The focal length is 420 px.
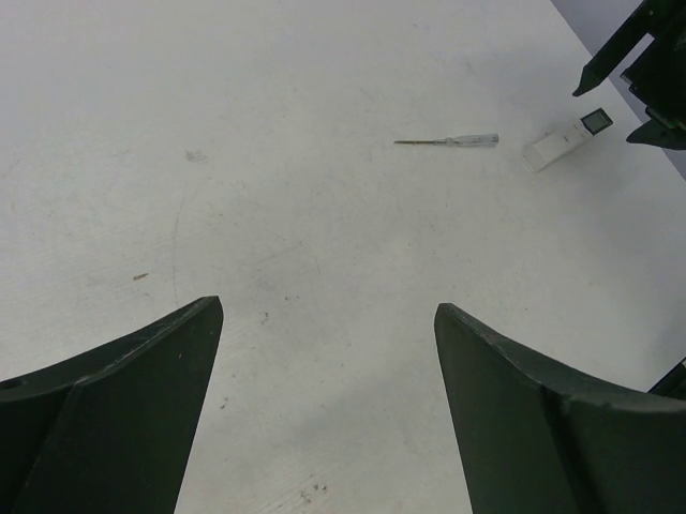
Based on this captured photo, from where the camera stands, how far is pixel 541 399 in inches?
2.79

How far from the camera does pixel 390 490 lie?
0.359m

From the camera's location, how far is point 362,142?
1.543 feet

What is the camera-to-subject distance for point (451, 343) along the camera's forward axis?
0.128 m

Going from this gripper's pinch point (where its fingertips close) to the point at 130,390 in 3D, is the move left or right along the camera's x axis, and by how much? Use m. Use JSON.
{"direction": "left", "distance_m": 0.039}

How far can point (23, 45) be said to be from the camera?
0.400m

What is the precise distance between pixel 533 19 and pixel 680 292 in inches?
17.35

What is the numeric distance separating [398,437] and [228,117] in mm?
355

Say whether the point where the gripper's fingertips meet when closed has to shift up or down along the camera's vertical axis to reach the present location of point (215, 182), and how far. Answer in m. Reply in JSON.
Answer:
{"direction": "up", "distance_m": 0.094}

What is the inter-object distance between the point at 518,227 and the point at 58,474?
0.499m

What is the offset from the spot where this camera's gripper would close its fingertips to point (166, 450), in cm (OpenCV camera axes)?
(-4.0, 3.1, -4.2)

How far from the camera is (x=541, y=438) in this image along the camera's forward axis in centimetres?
7.0

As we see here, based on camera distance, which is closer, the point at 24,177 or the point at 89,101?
the point at 24,177

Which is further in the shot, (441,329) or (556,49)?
(556,49)

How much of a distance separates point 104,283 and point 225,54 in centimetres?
27.8

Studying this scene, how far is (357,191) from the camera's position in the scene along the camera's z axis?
1.470 feet

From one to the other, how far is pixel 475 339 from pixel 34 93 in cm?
46.0

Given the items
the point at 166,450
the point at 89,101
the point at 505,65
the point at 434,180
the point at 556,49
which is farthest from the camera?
the point at 556,49

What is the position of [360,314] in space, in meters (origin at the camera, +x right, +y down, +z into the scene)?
(0.019, 0.050, 0.404)

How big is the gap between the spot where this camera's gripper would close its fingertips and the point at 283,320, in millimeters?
240

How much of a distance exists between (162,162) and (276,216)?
11.9 cm

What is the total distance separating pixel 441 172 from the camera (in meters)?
0.487

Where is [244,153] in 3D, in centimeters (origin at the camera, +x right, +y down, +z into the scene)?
(-9.7, -11.0, 42.7)

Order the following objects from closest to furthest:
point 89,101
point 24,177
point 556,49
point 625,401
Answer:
point 625,401, point 24,177, point 89,101, point 556,49

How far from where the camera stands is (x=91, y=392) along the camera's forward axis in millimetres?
75

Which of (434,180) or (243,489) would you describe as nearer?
(243,489)

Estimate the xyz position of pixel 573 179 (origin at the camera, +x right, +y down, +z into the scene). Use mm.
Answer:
(302, -107, 542)
